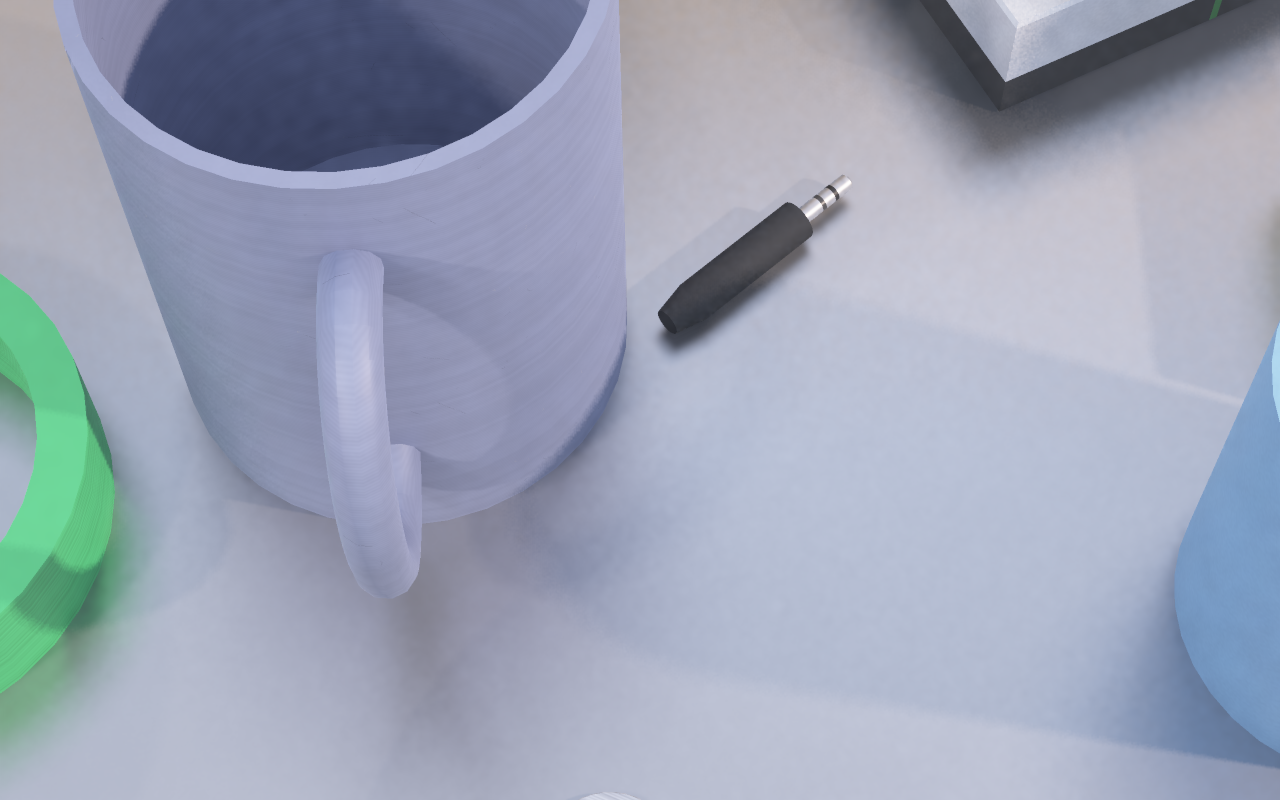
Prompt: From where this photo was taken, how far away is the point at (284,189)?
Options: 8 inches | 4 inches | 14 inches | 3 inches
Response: 14 inches

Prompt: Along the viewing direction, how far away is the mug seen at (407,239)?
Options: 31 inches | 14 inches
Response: 14 inches

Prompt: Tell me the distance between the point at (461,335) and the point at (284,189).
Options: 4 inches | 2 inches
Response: 2 inches

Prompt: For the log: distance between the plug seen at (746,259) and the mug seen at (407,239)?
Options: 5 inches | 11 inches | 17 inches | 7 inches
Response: 5 inches

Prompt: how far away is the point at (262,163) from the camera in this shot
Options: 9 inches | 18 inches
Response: 18 inches

